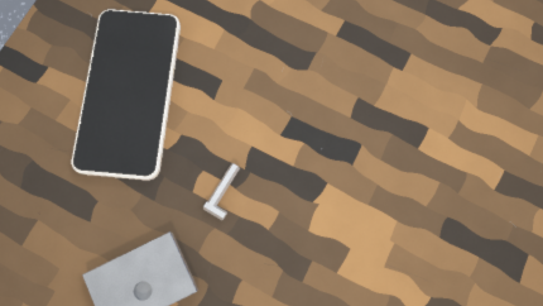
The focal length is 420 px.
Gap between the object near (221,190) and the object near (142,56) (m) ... 0.05 m
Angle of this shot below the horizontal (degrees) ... 74 deg
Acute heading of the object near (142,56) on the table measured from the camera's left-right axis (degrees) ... 85 deg
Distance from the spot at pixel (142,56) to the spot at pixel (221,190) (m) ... 0.14 m
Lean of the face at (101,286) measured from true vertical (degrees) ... 90 deg
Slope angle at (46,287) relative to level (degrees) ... 0 deg
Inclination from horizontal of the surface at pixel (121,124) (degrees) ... 0 deg
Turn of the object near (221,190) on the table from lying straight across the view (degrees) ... 60 deg
